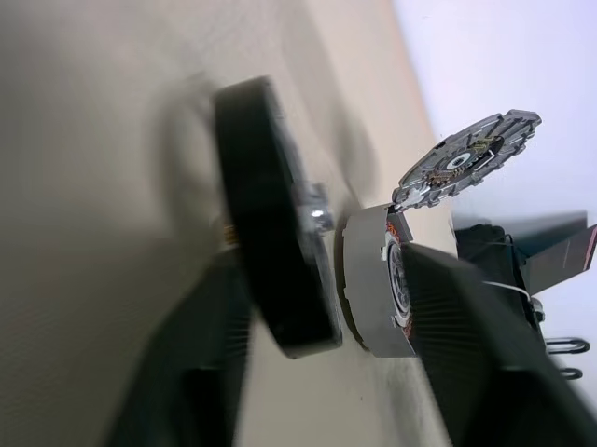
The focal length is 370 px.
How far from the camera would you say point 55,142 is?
7.8cm

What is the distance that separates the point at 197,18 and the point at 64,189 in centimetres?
8.7

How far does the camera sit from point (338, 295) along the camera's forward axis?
19.7 centimetres

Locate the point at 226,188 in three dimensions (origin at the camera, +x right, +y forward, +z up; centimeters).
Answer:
(-1.6, 8.2, 0.9)

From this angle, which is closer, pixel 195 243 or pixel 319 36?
pixel 195 243

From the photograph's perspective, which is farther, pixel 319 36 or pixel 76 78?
pixel 319 36

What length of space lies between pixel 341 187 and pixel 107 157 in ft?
0.549

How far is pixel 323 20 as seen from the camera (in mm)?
264

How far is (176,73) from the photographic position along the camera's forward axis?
4.55 inches

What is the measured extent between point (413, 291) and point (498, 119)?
0.454 feet

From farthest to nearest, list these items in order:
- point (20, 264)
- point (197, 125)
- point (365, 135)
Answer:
point (365, 135) > point (197, 125) > point (20, 264)

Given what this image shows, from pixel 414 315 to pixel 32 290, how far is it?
0.293ft

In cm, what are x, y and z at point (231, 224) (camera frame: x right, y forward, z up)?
(-1.5, 8.2, 0.1)

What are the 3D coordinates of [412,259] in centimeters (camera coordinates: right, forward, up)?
(3.1, 10.1, -0.9)

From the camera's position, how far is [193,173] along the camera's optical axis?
0.372ft

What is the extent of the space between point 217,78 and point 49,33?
0.061 meters

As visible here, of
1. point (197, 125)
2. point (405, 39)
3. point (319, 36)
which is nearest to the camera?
point (197, 125)

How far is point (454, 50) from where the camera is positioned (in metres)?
0.630

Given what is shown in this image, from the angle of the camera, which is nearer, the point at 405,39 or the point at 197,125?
the point at 197,125

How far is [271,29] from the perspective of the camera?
7.45 inches

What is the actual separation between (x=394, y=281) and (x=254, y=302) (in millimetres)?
126

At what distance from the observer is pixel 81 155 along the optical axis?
0.273 ft

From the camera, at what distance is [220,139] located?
0.086 metres
